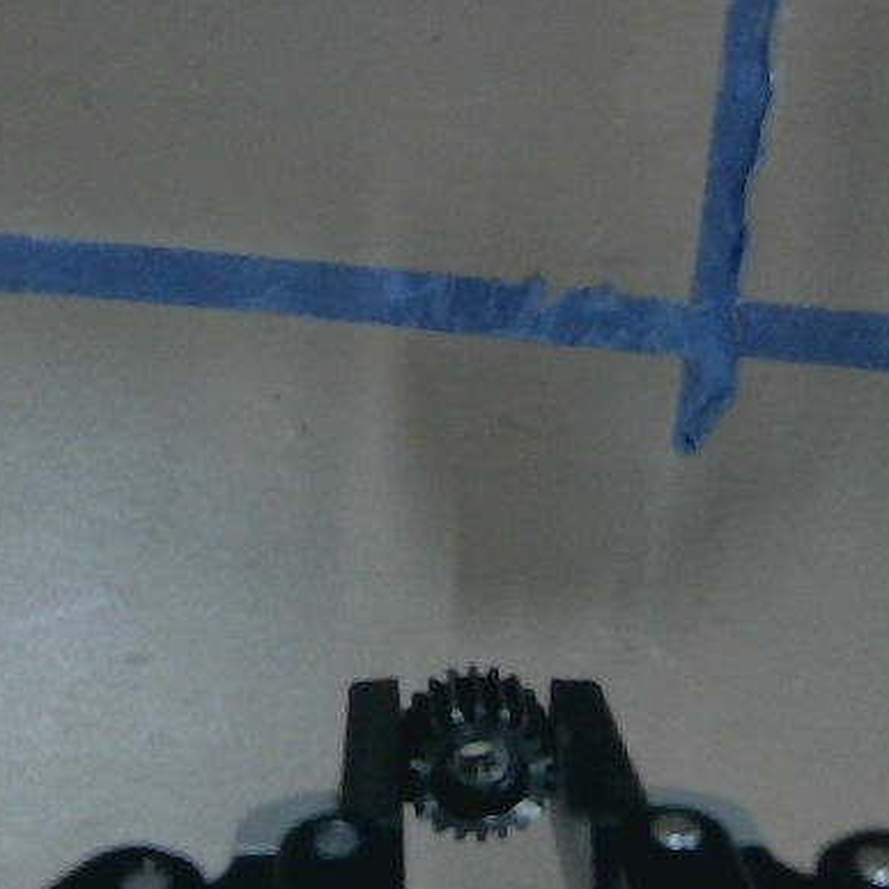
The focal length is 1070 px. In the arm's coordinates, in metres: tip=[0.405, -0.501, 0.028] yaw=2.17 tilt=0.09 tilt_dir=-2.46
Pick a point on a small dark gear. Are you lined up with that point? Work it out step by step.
Small dark gear: at (478, 766)
Going straight down, the gripper lands at: (473, 747)
Error right in the image ≈ 0.000 m
Error up in the image ≈ 0.000 m
Image right, in the arm's axes = (cos(yaw), sin(yaw)) = (cos(2.17), sin(2.17)) = (-0.564, 0.826)
Image up, in the arm's axes = (-sin(yaw), cos(yaw)) = (-0.826, -0.564)
Move = error right · image right + error up · image up = 0.000 · (-0.564, 0.826) + 0.000 · (-0.826, -0.564) = (0.000, 0.000) m
New position = tip + move = (0.405, -0.501) + (0.000, 0.000) = (0.405, -0.501) m
Distance to move = √(0.000² + 0.000²) = 0.000 m
Lined up (within 0.02 m)? 0.000 < 0.02, so yes
